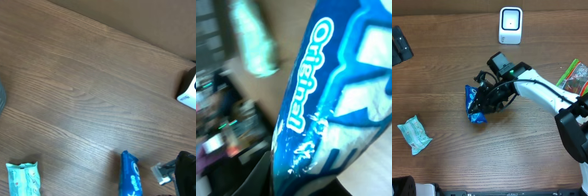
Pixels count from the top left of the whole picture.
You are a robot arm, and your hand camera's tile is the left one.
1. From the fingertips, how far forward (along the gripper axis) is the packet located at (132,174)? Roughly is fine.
208 mm.
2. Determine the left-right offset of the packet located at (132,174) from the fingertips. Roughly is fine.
Right 116 mm.
